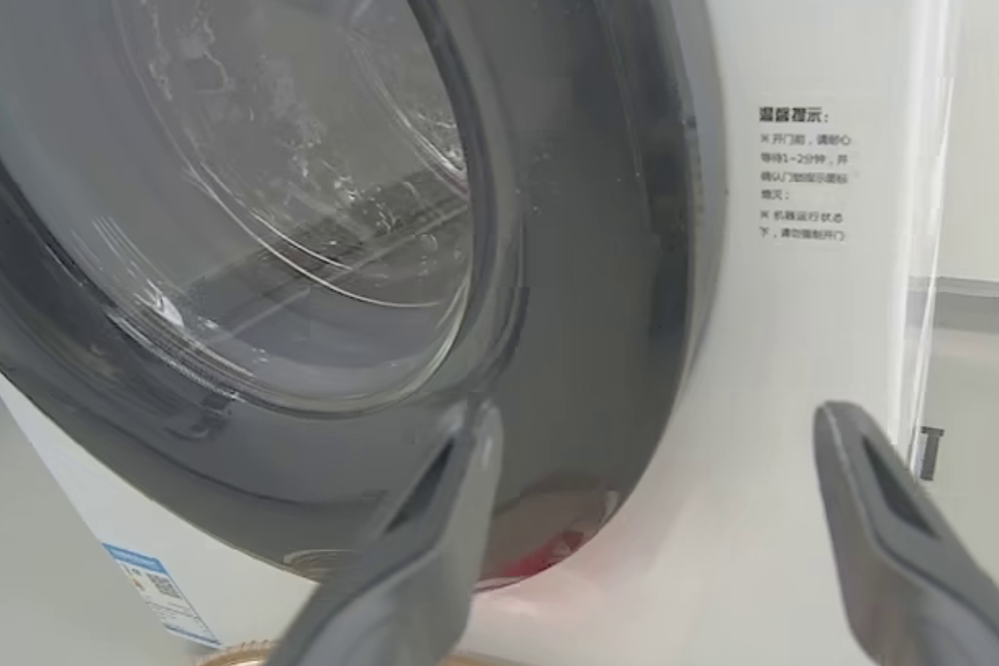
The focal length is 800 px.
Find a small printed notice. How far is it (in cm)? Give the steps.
Position in the image: (802, 145)
Edges: (800, 245), (808, 106)
Size in pixels = sqrt((808 - 800)^2 + (245 - 106)^2) = 139 px
Actual size ≈ 4.5 cm
Depth = focal length * actual size / size in pixels = 800 * 4.5 / 139 = 25.9 cm
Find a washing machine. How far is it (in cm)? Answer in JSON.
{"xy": [330, 150], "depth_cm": 38.0}
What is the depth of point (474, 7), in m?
0.236
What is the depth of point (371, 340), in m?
0.417
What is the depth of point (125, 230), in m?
0.441
